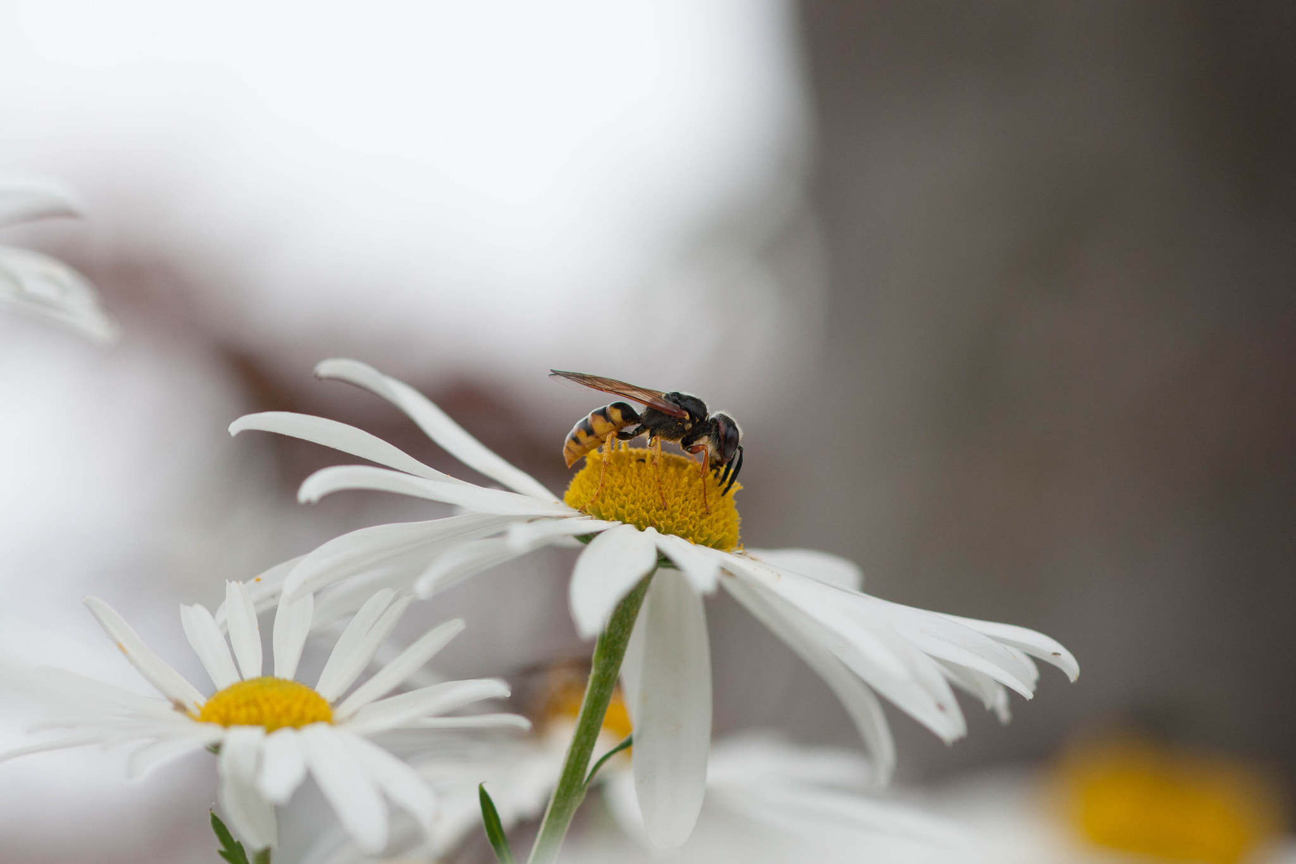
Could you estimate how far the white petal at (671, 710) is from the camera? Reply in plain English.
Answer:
The white petal at (671, 710) is at a depth of 82 millimetres.
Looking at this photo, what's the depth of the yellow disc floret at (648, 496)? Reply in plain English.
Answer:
The yellow disc floret at (648, 496) has a depth from the camera of 95 millimetres.
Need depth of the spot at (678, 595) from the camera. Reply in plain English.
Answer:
The depth at the spot at (678, 595) is 92 millimetres.
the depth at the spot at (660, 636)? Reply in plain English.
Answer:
The spot at (660, 636) lies at roughly 89 millimetres from the camera.
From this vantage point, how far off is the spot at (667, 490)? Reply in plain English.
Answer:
The camera sees the spot at (667, 490) at a depth of 96 millimetres.
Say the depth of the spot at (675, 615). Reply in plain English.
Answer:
In this image, the depth of the spot at (675, 615) is roughly 90 millimetres.
